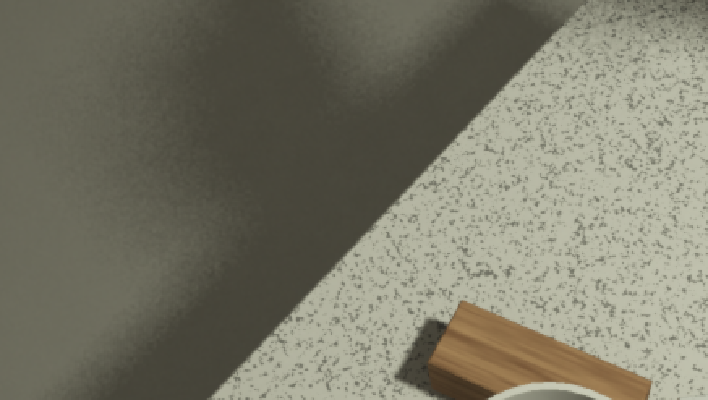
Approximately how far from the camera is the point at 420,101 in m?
1.845

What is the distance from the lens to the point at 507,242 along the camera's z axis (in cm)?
63.0

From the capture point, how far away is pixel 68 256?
1776 millimetres

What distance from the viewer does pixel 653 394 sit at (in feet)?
1.883

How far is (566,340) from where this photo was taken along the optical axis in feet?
1.953

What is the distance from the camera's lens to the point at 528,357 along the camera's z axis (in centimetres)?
55.6
